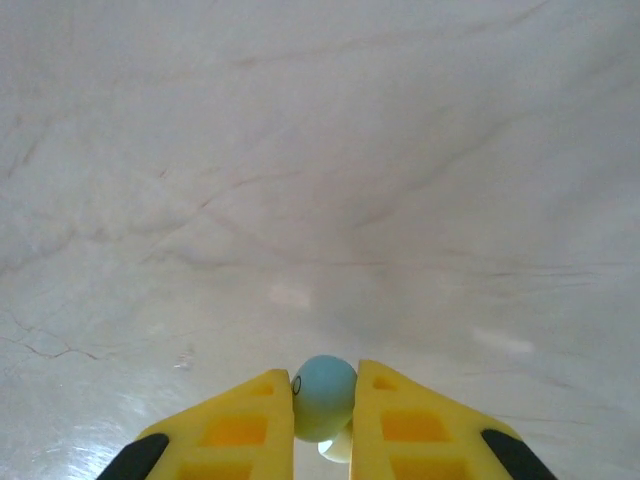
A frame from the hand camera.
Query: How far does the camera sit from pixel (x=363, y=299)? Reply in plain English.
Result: Pixel (x=363, y=299) is at a depth of 10.4 centimetres.
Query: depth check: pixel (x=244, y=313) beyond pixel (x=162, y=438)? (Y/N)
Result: Y
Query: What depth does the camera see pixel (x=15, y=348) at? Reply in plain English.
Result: From the lens, pixel (x=15, y=348) is about 15.0 centimetres away.
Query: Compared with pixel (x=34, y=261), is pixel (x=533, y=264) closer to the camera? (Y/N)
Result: Y
